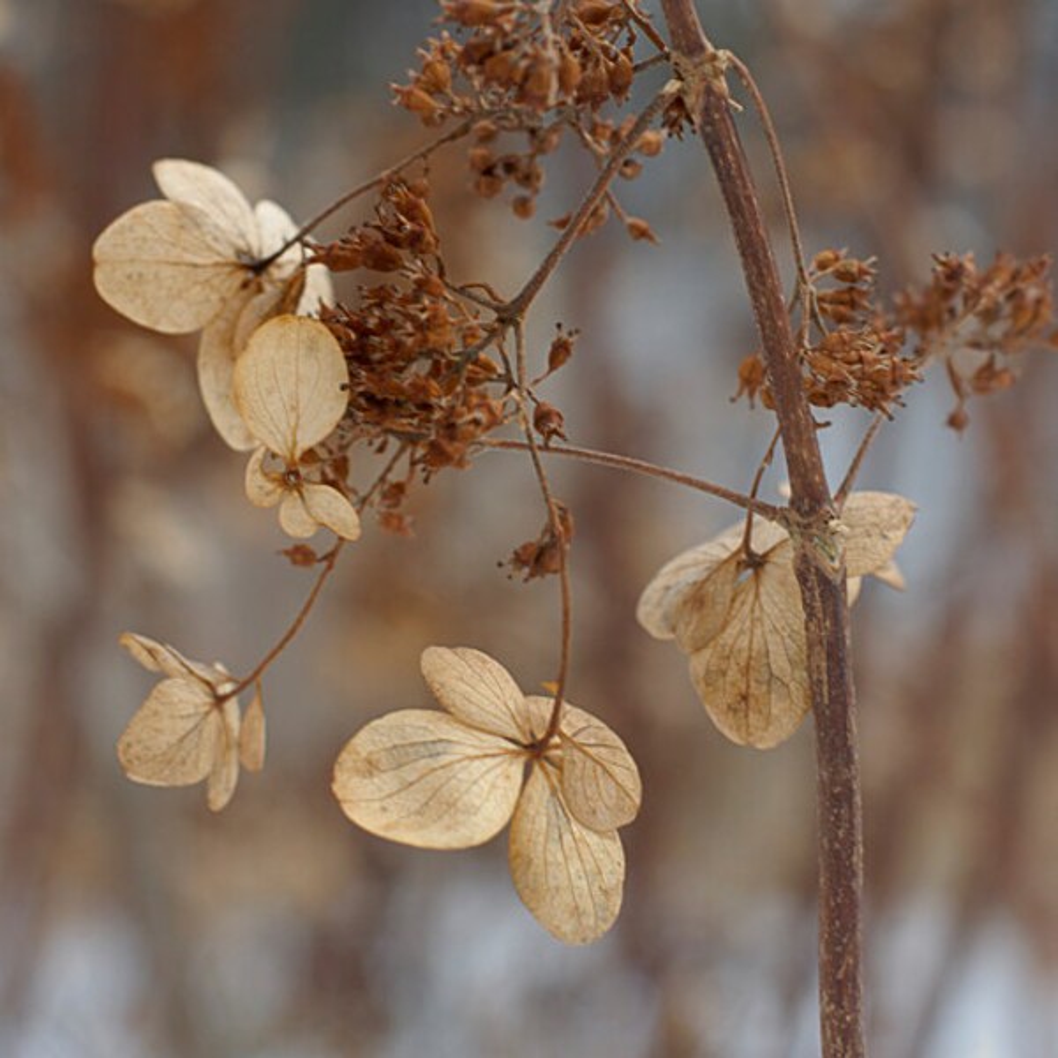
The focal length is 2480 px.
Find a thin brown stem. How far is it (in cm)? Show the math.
Location: (554, 533)
Edge pixels: (519, 325), (547, 745)
Apparent span = sqrt((547 - 519)**2 + (745 - 325)**2) = 421 px
Physical span ~ 4.2 cm
Distance = focal length * physical span / apparent span = 2480 * 4.2 / 421 = 24.7 cm
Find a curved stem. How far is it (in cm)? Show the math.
Location: (648, 471)
Edge pixels: (482, 439), (782, 510)
Apparent span = sqrt((782 - 482)**2 + (510 - 439)**2) = 308 px
Physical span ~ 3.1 cm
Distance = focal length * physical span / apparent span = 2480 * 3.1 / 308 = 25.0 cm
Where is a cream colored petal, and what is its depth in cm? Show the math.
Location: (759, 660)
Edge pixels: (745, 745), (780, 545)
Apparent span = sqrt((780 - 745)**2 + (745 - 545)**2) = 203 px
Physical span ~ 2.1 cm
Distance = focal length * physical span / apparent span = 2480 * 2.1 / 203 = 25.7 cm
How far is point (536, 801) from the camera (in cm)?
25.0
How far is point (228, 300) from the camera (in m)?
0.272
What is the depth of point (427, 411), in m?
0.240
